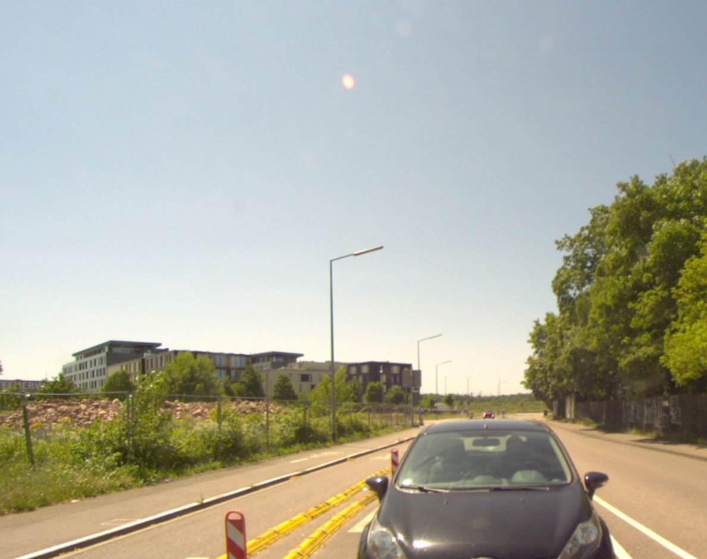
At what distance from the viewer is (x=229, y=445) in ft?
54.7

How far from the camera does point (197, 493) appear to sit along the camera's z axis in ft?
38.4

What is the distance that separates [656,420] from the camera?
2329cm

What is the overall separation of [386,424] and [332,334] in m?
13.4

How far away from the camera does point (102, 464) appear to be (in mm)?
12599

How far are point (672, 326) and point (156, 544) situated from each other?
18.4 m

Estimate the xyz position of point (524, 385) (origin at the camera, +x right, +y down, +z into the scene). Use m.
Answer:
(20.56, 12.19, 62.99)

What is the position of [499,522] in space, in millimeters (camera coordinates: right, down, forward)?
(883, 1494, 3119)

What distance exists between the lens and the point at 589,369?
32936 millimetres

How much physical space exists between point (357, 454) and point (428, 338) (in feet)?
111

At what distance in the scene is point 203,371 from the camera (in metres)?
71.4

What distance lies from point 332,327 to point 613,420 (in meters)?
16.8

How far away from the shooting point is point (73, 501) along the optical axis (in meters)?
10.5

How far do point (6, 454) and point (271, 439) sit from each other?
698cm

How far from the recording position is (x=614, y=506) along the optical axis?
25.3 ft

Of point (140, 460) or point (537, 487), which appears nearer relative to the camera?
point (537, 487)

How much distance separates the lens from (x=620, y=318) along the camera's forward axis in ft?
75.9

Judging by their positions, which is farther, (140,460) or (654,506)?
(140,460)

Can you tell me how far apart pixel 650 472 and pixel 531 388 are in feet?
179

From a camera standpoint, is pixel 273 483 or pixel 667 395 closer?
pixel 273 483

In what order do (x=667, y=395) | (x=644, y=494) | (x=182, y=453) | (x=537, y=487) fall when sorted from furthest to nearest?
(x=667, y=395) > (x=182, y=453) > (x=644, y=494) > (x=537, y=487)

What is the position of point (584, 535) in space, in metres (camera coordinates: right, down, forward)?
(1.41, 1.55, 2.94)

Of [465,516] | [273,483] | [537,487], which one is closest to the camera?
[465,516]
